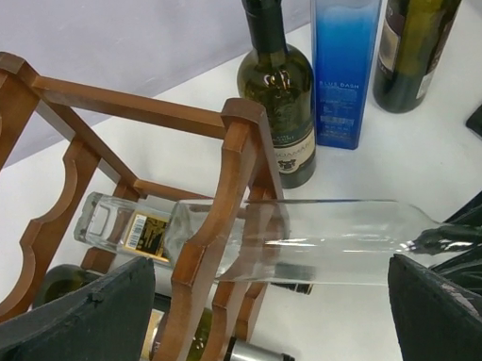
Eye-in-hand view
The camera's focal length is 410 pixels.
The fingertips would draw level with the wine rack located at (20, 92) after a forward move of 212 millimetres.
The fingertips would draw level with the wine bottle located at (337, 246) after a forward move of 92 millimetres.
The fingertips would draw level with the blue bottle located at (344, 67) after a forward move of 293 millimetres.
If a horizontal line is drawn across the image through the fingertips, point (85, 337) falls below it.
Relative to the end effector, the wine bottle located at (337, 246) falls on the right.
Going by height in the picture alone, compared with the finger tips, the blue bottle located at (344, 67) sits higher.
